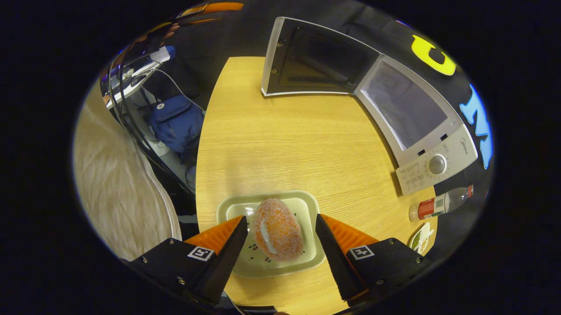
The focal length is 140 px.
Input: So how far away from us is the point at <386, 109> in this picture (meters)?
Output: Close to 0.332 meters.
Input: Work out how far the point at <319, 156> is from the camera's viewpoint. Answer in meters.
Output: It's roughly 0.260 meters from the lens.
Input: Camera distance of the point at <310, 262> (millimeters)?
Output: 163 millimeters.
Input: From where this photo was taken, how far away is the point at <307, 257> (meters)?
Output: 0.171 meters, roughly.
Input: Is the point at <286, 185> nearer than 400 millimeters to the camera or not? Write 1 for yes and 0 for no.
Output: 1
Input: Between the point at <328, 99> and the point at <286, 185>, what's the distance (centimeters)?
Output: Looks like 32.1 centimeters.
